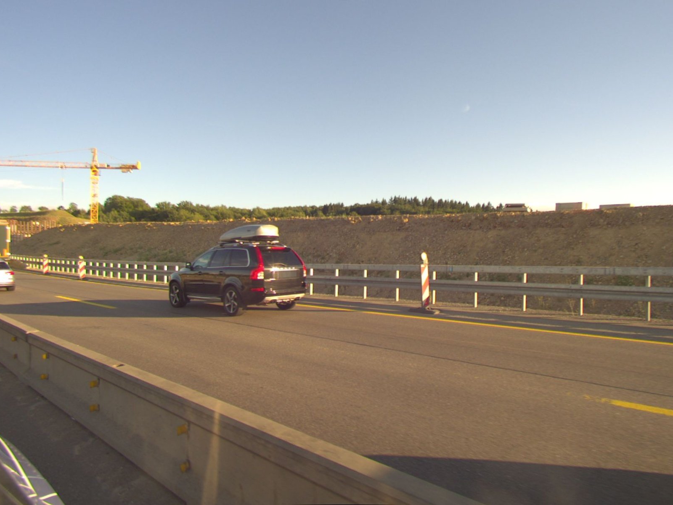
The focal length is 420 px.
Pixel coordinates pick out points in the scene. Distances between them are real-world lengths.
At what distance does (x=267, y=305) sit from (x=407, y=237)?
14967 millimetres

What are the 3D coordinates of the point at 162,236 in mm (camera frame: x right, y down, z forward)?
(-17786, -1638, 43545)

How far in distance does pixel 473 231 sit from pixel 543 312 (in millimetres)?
8793

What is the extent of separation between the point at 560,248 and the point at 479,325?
10.2 metres

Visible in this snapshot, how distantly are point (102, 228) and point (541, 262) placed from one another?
59527mm

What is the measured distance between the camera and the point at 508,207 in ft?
71.0

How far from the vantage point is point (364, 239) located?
2479 cm

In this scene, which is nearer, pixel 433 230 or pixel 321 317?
pixel 321 317

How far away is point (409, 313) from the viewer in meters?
10.9

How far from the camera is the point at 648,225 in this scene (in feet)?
51.5

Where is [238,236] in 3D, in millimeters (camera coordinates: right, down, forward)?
(-8020, -1279, 34592)

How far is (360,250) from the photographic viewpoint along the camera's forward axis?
944 inches

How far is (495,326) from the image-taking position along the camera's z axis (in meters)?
8.60

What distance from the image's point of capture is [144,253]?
134 feet

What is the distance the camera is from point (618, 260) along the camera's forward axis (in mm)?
14915

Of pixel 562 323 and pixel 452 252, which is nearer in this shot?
pixel 562 323

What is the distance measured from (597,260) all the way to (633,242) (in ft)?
4.94

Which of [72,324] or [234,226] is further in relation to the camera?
[234,226]

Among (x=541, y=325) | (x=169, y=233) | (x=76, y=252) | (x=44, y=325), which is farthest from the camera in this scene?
(x=76, y=252)

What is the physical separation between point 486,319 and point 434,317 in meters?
1.19

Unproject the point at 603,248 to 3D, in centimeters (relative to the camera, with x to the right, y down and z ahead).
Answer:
(1024, -15, 1583)

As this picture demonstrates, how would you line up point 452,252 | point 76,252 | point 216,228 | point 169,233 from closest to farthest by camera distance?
point 452,252 < point 216,228 < point 169,233 < point 76,252

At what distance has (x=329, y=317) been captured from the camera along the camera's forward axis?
411 inches
